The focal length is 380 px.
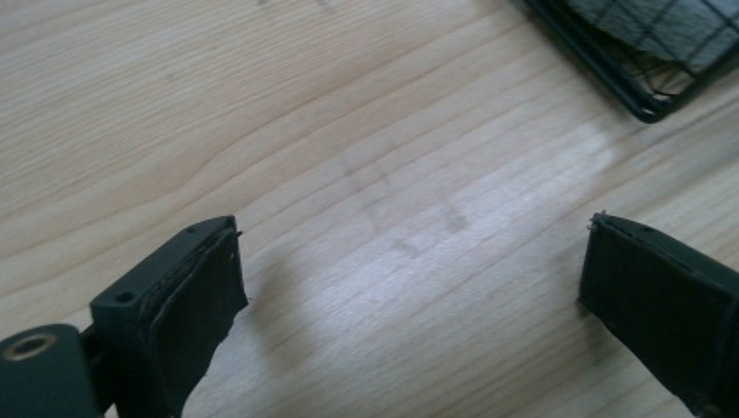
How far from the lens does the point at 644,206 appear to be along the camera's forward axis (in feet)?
0.359

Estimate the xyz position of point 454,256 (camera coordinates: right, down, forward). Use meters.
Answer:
(0.024, 0.014, 0.109)

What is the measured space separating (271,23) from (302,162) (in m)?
0.064

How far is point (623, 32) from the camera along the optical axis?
11.2 cm

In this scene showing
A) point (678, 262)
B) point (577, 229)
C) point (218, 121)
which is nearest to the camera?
point (678, 262)

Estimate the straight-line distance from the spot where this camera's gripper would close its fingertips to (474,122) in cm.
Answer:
4.5

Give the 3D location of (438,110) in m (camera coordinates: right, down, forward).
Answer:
(0.023, -0.033, 0.127)

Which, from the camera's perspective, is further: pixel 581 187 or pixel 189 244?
pixel 581 187

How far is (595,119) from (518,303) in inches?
2.58

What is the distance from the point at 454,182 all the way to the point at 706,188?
73 millimetres

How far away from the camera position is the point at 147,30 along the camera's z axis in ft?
0.496

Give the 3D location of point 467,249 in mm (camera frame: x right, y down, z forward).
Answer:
(28, 12, 110)

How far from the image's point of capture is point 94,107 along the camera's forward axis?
0.139 m

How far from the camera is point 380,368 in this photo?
10.1 cm

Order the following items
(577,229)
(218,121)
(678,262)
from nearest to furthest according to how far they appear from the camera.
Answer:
(678,262), (577,229), (218,121)

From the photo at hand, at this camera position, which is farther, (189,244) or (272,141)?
(272,141)

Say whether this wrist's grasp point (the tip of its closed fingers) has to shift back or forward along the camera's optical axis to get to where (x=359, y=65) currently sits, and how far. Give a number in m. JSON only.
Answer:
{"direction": "forward", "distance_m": 0.023}

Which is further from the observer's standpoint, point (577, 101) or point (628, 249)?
point (577, 101)

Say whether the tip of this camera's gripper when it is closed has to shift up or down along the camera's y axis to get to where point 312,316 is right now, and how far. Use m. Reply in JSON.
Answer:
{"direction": "down", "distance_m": 0.023}

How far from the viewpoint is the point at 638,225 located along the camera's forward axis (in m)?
0.077

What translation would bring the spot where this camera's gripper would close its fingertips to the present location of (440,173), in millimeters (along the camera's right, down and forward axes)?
(12, -19, 5)

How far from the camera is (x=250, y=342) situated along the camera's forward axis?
0.348 ft

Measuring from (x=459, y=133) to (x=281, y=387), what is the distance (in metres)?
0.093

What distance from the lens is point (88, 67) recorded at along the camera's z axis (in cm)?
14.6

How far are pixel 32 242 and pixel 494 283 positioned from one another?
0.145 m

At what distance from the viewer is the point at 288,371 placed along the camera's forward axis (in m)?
0.102

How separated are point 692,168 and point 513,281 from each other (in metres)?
0.065
